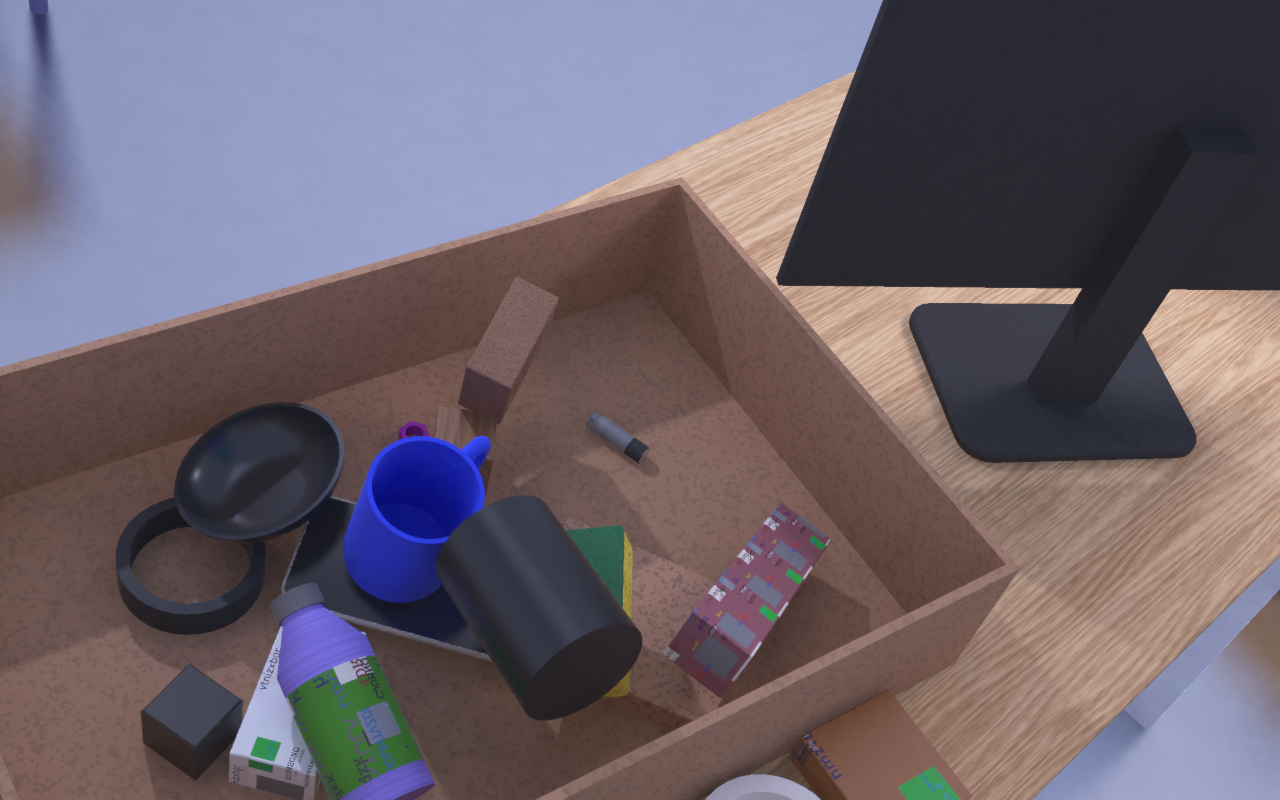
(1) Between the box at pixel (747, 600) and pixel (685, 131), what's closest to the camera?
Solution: The box at pixel (747, 600)
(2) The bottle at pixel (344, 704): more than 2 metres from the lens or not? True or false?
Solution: False
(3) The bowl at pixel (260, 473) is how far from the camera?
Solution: 1.009 metres
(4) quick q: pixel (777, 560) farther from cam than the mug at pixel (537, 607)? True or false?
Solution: True
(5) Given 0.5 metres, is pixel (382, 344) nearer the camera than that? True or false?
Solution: False
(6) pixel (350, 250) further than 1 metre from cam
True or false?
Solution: True
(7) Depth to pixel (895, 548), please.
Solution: 1.073 metres
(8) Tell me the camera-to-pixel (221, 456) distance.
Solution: 1.011 metres
